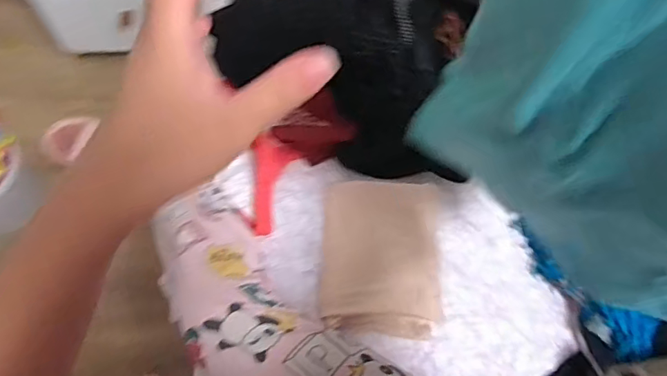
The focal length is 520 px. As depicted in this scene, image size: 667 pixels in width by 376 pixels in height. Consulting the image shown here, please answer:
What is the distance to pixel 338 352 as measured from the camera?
1.895 feet

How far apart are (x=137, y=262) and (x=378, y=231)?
0.618m

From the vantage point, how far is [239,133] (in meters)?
0.224

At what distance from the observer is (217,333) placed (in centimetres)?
56.5

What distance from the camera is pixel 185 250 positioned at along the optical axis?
64.1 centimetres

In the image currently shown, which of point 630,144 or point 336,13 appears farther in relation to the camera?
point 336,13

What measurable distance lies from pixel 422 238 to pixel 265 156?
26.3cm

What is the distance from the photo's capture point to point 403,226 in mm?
708

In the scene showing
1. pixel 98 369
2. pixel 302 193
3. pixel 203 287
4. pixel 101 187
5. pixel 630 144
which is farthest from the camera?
pixel 98 369

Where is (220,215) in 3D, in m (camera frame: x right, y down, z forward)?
(-0.156, 0.038, 0.714)

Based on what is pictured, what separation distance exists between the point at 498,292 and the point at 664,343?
20.6 cm

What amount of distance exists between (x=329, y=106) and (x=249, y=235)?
0.766ft

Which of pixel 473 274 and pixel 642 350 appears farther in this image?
pixel 473 274

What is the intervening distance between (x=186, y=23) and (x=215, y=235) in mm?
487

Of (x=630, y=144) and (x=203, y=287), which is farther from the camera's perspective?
(x=203, y=287)

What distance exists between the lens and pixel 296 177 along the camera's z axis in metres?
0.785

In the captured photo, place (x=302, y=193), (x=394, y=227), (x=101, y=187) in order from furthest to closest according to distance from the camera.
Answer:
(x=302, y=193) → (x=394, y=227) → (x=101, y=187)

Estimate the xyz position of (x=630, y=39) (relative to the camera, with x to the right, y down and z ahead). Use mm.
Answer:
(140, -70, 244)

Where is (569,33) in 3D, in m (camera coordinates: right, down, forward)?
(0.113, -0.074, 0.247)

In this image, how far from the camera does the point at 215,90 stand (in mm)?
225

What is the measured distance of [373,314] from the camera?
70.4 centimetres

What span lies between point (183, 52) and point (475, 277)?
62.9 cm

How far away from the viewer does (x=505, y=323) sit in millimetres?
727
